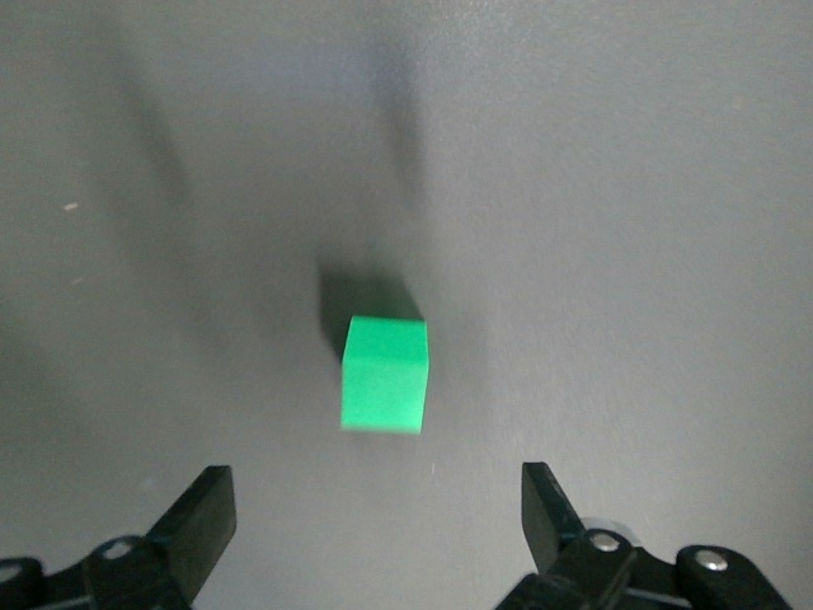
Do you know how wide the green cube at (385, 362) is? The green cube at (385, 362): about 3.4 cm.
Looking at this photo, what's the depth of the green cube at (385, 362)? The camera is 19.7 cm from the green cube at (385, 362).
